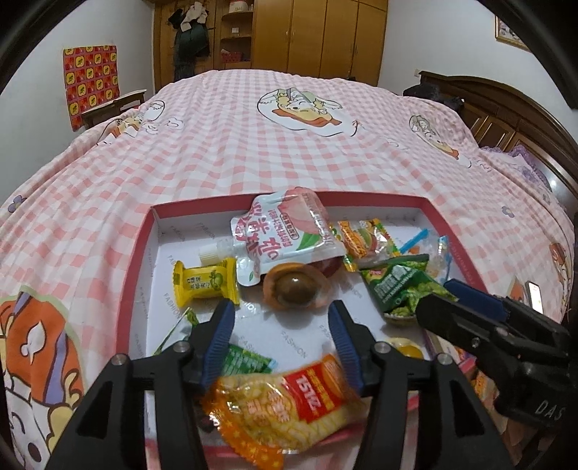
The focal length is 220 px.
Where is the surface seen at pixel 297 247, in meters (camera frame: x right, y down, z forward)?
(0.012, 0.000, 0.141)

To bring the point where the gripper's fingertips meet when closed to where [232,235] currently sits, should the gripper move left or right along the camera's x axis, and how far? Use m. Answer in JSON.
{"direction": "left", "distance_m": 0.036}

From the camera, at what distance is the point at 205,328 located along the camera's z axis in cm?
8.9

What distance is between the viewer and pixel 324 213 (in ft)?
0.55

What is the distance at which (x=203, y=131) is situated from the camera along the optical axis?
368mm

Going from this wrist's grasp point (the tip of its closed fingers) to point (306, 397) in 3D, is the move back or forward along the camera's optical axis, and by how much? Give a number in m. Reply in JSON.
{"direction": "back", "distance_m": 0.052}

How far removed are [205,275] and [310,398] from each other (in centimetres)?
9.6

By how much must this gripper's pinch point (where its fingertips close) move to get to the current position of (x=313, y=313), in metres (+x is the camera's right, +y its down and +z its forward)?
(0.023, 0.011, 0.016)

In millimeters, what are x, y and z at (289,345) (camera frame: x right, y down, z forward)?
(6, 62, 131)

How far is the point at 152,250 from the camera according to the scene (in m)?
0.16

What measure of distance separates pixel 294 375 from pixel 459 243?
19.9 cm

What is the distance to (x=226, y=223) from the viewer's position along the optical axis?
18.5 cm

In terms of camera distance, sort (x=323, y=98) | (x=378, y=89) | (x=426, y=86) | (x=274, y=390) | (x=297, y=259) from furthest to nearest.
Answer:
1. (x=426, y=86)
2. (x=378, y=89)
3. (x=323, y=98)
4. (x=297, y=259)
5. (x=274, y=390)

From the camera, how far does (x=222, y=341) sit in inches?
3.70

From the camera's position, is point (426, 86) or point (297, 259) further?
point (426, 86)

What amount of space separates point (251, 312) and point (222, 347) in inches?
2.01

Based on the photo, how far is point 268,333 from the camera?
5.30 inches

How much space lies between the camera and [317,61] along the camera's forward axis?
1.91 metres

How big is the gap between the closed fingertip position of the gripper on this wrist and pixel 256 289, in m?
0.03

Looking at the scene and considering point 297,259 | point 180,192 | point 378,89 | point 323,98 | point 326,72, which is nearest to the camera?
point 297,259

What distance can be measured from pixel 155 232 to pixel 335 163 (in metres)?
0.27

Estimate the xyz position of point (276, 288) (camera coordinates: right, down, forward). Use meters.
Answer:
(-0.002, 0.025, 0.135)

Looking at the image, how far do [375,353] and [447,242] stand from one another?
0.14 meters

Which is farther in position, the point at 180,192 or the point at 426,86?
the point at 426,86

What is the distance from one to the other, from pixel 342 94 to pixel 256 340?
0.83 m

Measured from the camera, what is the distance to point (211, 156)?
0.30m

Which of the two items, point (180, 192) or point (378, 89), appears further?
point (378, 89)
